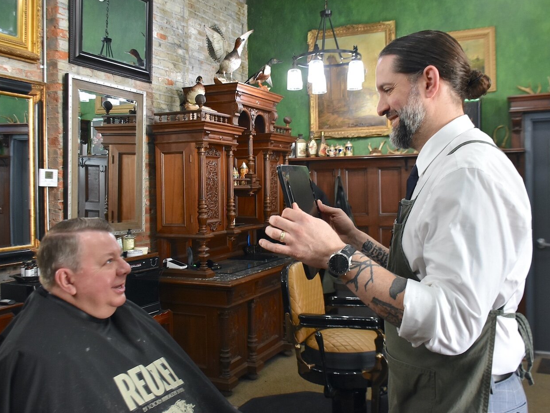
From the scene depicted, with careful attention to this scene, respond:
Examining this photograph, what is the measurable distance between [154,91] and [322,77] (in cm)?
151

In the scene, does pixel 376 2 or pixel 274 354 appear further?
pixel 376 2

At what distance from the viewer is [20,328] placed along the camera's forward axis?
174 cm

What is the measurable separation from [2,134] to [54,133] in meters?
0.40

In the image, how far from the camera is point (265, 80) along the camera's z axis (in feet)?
17.2

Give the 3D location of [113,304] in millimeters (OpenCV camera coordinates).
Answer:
(-611, 371, 1965)

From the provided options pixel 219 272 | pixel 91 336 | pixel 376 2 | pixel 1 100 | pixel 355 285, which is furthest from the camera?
pixel 376 2

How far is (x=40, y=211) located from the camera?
3.45m

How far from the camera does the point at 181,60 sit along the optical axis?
4.94 metres

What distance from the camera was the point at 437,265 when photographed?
3.44 ft

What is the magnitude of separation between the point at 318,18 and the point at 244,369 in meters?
4.03

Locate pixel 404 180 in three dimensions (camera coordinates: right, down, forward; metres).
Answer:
(1.40, -0.28, 5.49)

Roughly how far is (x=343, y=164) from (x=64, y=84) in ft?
10.2

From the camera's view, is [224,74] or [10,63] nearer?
[10,63]

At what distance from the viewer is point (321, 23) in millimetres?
5901

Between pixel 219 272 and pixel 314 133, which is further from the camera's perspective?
pixel 314 133

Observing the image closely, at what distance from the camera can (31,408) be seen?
1.60 metres

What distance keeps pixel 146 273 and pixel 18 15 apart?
1.91 m

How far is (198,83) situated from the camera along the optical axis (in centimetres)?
462

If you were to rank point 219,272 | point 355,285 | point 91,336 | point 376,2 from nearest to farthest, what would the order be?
point 355,285 → point 91,336 → point 219,272 → point 376,2

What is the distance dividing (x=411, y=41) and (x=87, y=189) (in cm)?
302

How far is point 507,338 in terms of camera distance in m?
1.20

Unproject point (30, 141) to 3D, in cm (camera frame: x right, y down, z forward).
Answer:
(-160, -43, 340)
